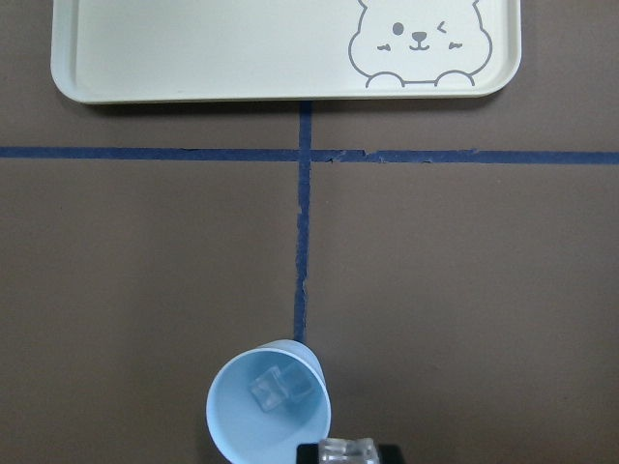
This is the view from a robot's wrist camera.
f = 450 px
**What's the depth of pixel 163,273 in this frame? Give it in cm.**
36.7

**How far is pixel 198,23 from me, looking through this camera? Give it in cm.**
37.4

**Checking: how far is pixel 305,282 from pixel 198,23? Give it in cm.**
23.3

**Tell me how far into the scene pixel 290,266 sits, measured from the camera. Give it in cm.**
35.9

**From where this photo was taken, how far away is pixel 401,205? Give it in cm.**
35.4

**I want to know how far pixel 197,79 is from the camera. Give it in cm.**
37.1

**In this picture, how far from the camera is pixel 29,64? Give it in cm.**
38.5

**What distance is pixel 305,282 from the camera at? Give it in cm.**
35.7

